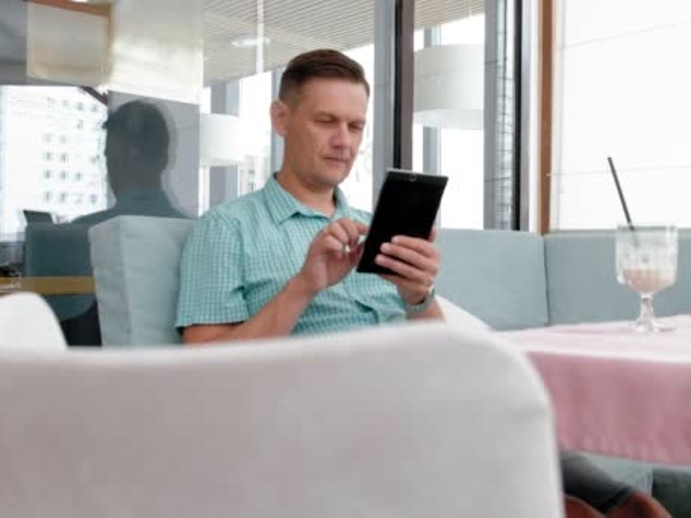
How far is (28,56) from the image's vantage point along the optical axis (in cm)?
241

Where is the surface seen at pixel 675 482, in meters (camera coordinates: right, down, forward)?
(0.69, 0.46, 1.80)

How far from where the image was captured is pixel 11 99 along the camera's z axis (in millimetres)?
2376

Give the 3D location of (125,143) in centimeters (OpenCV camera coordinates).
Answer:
(-67, -35, 262)

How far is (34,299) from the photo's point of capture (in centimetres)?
60

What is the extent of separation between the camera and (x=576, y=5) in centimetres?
408

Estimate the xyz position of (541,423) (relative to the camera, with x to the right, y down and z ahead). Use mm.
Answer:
(78, 66, 346)

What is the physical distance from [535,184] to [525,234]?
115cm

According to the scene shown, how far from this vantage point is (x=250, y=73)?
3.03 m

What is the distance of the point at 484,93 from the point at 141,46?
193 cm

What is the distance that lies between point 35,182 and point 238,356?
2.26 metres

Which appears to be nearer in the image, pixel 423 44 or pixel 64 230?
pixel 64 230

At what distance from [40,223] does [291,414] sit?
226 cm

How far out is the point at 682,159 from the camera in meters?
3.64

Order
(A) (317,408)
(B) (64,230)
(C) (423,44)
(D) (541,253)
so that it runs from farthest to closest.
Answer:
(C) (423,44)
(D) (541,253)
(B) (64,230)
(A) (317,408)

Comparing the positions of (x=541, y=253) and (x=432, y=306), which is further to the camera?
(x=541, y=253)

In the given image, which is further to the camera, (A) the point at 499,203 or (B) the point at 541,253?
(A) the point at 499,203

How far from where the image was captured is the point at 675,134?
3.66m

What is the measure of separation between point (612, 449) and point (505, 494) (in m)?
0.60

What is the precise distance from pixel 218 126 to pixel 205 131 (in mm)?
68

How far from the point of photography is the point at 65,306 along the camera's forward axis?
8.22 ft

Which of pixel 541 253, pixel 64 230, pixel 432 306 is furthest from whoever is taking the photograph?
pixel 541 253

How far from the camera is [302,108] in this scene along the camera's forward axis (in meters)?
1.90
